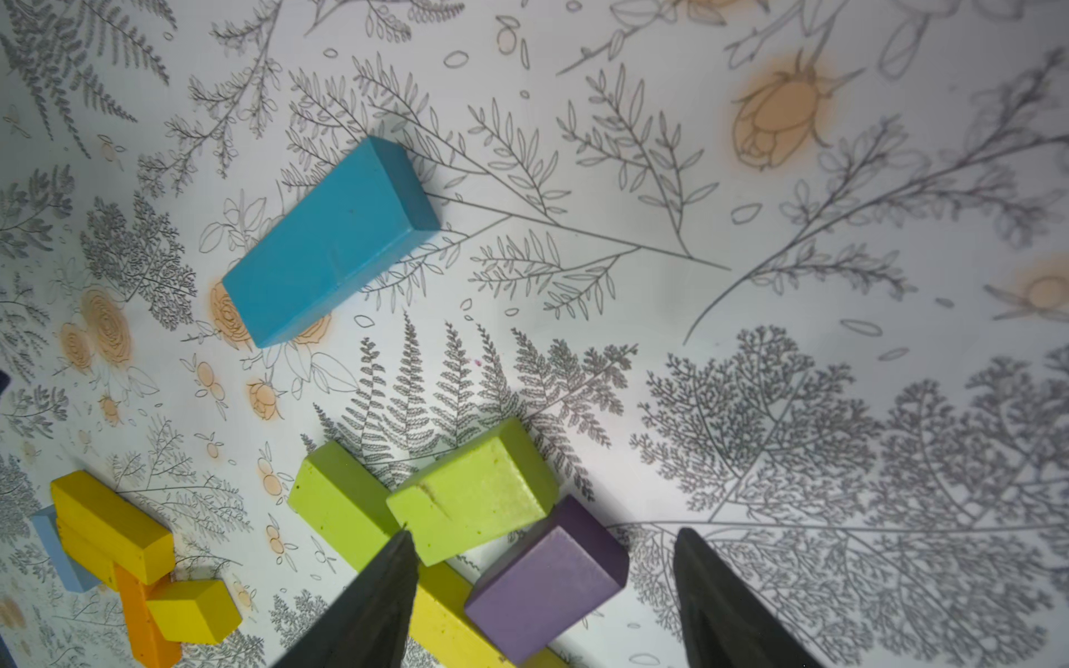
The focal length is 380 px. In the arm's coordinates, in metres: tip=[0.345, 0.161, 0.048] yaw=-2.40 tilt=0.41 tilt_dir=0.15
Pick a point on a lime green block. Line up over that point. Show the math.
Lime green block: at (471, 491)
Spot straight below the gripper: (577, 470)
Error right in the image ≈ -0.032 m
Error up in the image ≈ -0.006 m
Image right, in the arm's axes = (cos(yaw), sin(yaw)) = (cos(-2.40), sin(-2.40)) = (-0.737, -0.675)
Image up, in the arm's axes = (-sin(yaw), cos(yaw)) = (0.675, -0.737)
Move = error right * image right + error up * image up = -0.032 * (-0.737, -0.675) + (-0.006) * (0.675, -0.737) = (0.020, 0.026) m
Goal = tip + move = (0.345, 0.161) + (0.020, 0.026) = (0.365, 0.187) m
Length of the move = sqrt(0.020^2 + 0.026^2) = 0.033 m
Lined up before moving (within 0.02 m)? 0.033 >= 0.02, so no
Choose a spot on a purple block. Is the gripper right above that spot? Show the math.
Purple block: at (550, 583)
Spot straight below the gripper: (577, 470)
Error right in the image ≈ -0.005 m
Error up in the image ≈ -0.033 m
Image right, in the arm's axes = (cos(yaw), sin(yaw)) = (cos(-2.40), sin(-2.40)) = (-0.737, -0.675)
Image up, in the arm's axes = (-sin(yaw), cos(yaw)) = (0.675, -0.737)
Move = error right * image right + error up * image up = -0.005 * (-0.737, -0.675) + (-0.033) * (0.675, -0.737) = (-0.019, 0.028) m
Goal = tip + move = (0.345, 0.161) + (-0.019, 0.028) = (0.326, 0.189) m
Length of the move = sqrt((-0.019)^2 + 0.028^2) = 0.034 m
Lined up (within 0.02 m)? 0.034 >= 0.02, so no
